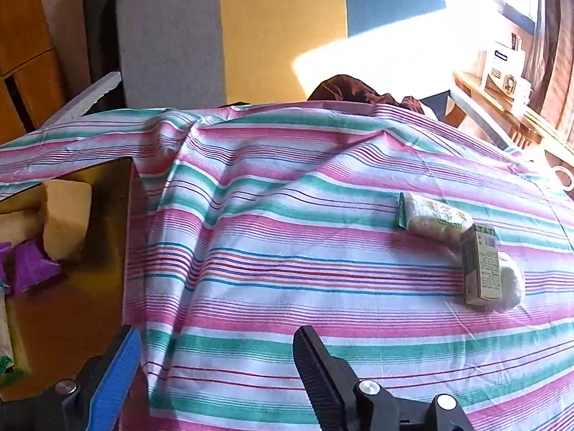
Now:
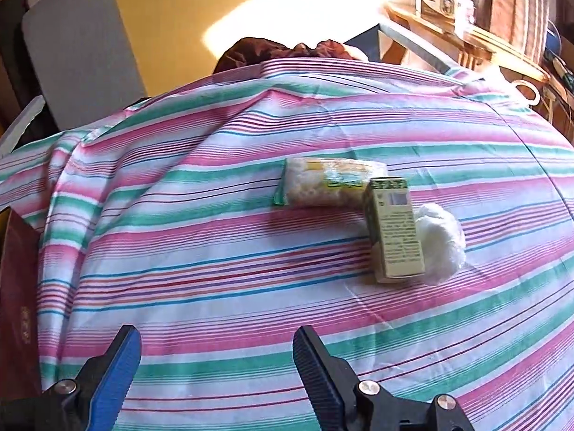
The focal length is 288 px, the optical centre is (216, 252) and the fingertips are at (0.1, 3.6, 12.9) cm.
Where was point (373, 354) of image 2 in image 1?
[464, 356]
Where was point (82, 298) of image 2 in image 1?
[216, 269]
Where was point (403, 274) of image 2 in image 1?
[490, 297]
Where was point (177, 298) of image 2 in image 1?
[321, 286]
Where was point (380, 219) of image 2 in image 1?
[479, 253]
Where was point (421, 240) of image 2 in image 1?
[500, 275]
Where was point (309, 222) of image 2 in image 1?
[418, 248]
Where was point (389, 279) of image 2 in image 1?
[479, 300]
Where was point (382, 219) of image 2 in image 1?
[480, 254]
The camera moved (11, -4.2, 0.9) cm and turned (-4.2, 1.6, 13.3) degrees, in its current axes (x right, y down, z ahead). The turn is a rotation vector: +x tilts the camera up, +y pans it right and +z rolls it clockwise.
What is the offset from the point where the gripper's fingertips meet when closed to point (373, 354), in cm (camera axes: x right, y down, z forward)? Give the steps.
Match in image 1: (464, 356)
Lens distortion: too large to triangulate
Depth by eye ~ 16.1 cm
Right of the camera ~ 10.4 cm
Down from the camera ~ 6.7 cm
Offset = (right, down, depth) - fingertips = (10.4, 6.7, 16.1) - (0.1, 3.6, 12.9) = (10.3, 3.1, 3.2) cm
Would the fingertips close on that exact spot? no
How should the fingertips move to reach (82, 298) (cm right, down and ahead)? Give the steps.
Match in image 1: (216, 269)
Lens distortion: too large to triangulate
Depth by eye ~ 22.5 cm
Right of the camera ~ -11.5 cm
Down from the camera ~ 3.9 cm
Offset = (right, down, depth) - fingertips = (-11.5, 3.9, 22.5) - (0.1, 3.6, 12.9) = (-11.6, 0.3, 9.6) cm
Would the fingertips close on that exact spot? no
